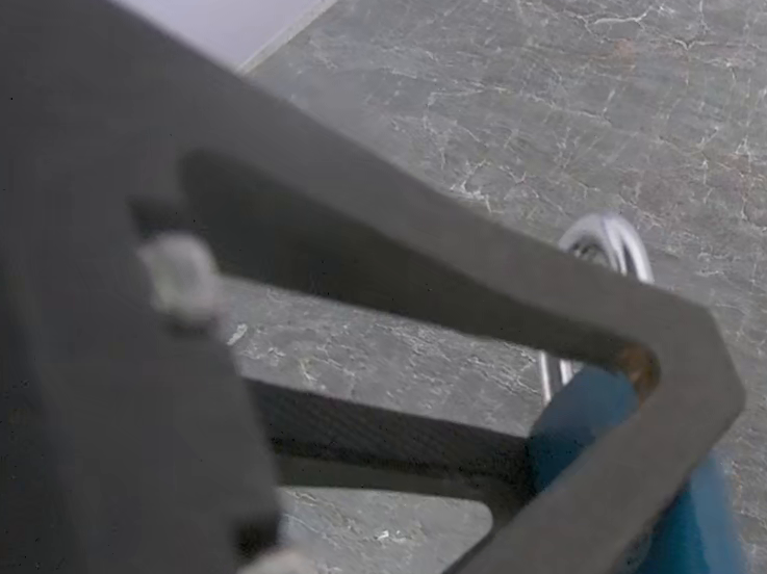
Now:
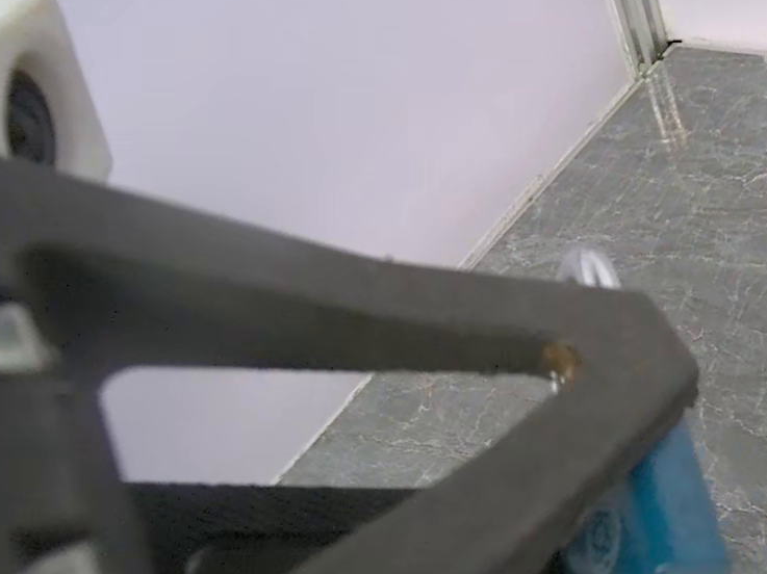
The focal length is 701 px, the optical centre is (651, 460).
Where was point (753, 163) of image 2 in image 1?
[598, 5]
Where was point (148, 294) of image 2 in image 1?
moved
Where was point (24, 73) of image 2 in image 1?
moved
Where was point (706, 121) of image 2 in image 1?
out of view
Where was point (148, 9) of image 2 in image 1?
out of view
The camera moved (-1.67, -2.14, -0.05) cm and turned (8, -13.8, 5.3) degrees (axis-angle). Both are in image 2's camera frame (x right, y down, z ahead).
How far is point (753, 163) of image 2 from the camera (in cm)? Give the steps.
Same point in image 1: (598, 5)
Lens distortion: small, but non-square pixels can throw off triangulation
Estimated depth ≈ 56.6 cm
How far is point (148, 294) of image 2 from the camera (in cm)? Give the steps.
Same point in image 1: it moved, so can't triangulate
Estimated depth ≈ 6.5 cm
